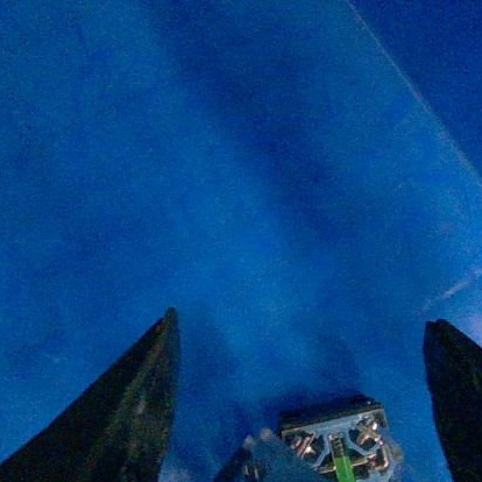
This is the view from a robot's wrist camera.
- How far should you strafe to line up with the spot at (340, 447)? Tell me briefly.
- Just about 17mm right.
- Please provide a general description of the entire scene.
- The photo shows a mostly empty blue surface with a faint diagonal line near the upper right. Two dark, blurry gripper fingers enter from the lower left and lower right. Near the bottom edge is a small object with metallic-looking parts and a bright green strip, beside a blurry, pale shape.
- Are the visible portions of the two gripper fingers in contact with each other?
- No, they are apart.
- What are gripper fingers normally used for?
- They are normally used for grasping and holding objects.
